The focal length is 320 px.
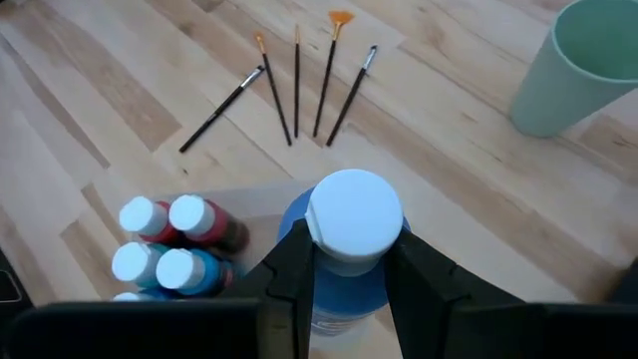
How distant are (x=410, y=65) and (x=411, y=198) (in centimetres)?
16.3

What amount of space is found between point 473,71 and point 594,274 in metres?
0.232

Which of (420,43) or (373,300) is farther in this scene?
(420,43)

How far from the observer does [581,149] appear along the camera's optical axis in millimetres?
320

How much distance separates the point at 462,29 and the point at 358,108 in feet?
0.535

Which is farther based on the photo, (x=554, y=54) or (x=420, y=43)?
(x=420, y=43)

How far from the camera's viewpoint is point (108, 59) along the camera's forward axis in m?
0.436

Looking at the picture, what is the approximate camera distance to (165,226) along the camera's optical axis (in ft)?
0.818

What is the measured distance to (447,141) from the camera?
1.114 ft

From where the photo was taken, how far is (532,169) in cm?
31.9

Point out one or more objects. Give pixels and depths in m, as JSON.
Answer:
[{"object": "blue bottle", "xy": [339, 261], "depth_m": 0.091}]

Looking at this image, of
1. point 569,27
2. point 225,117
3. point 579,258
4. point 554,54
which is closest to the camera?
point 554,54

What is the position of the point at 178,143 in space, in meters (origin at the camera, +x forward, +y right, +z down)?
(0.377, -0.164, -0.044)

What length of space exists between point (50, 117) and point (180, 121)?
7.14 inches

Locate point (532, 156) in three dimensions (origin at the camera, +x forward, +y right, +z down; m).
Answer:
(0.323, 0.213, -0.025)

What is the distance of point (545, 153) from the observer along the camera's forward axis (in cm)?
32.3

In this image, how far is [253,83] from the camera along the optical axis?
0.394 metres

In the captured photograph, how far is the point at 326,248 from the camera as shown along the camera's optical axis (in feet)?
0.291
